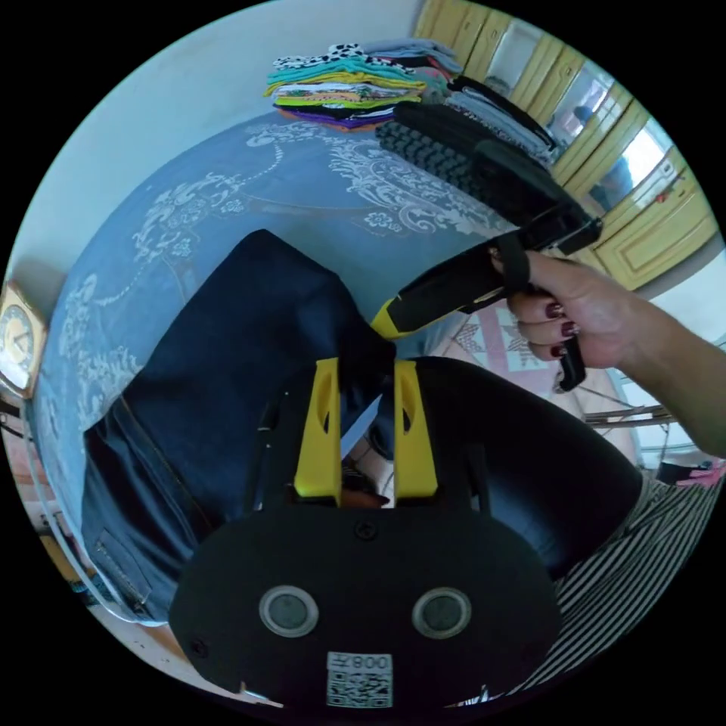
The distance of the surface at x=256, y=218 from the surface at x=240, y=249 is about 15.7 cm.
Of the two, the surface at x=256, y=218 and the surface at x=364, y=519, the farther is the surface at x=256, y=218.
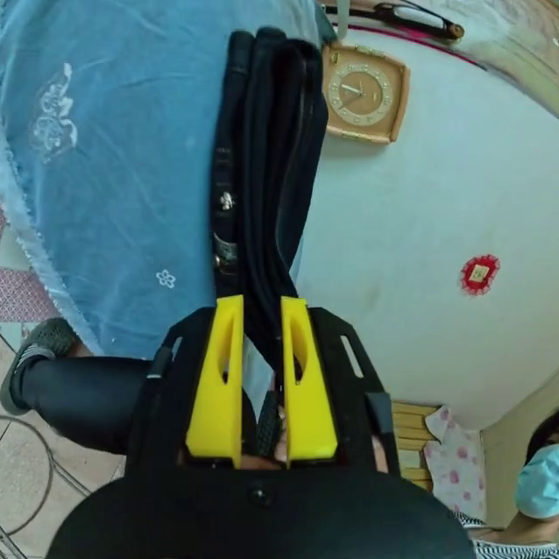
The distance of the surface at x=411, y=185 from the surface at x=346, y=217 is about 50.7 cm.
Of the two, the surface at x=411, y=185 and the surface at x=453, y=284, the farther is the surface at x=453, y=284.
